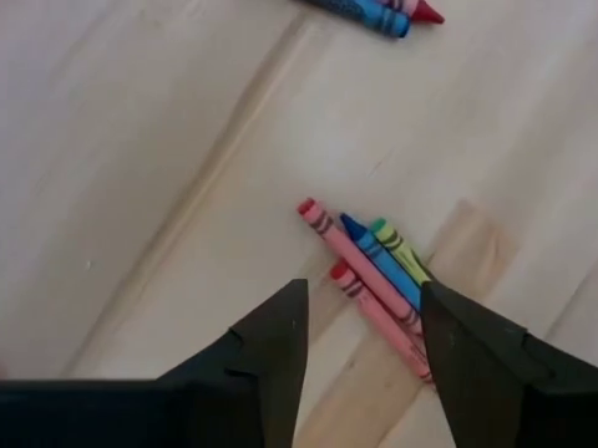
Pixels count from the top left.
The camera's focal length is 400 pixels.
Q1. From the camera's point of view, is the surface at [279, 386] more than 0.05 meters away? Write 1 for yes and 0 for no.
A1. 1

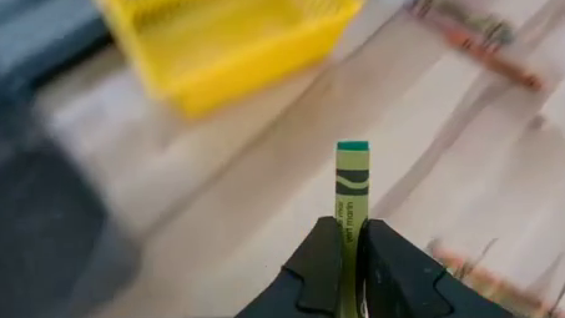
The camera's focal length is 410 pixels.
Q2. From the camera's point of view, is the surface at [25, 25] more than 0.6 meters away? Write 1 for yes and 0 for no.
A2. 0

